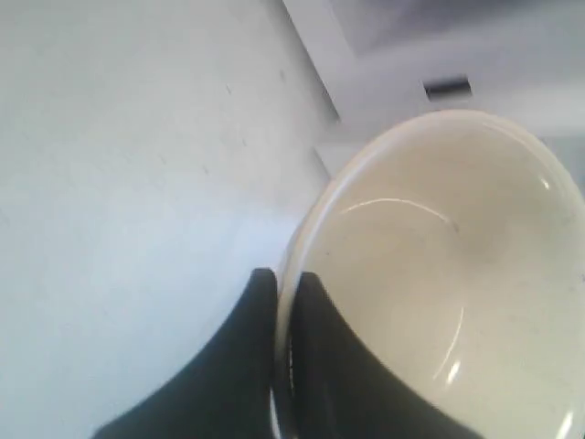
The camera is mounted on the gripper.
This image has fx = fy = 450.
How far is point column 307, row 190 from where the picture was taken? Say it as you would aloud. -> thirty-three centimetres
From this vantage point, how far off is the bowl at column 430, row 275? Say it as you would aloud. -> seventeen centimetres
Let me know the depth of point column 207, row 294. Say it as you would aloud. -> twenty-seven centimetres
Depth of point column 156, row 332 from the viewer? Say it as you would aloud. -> twenty-five centimetres
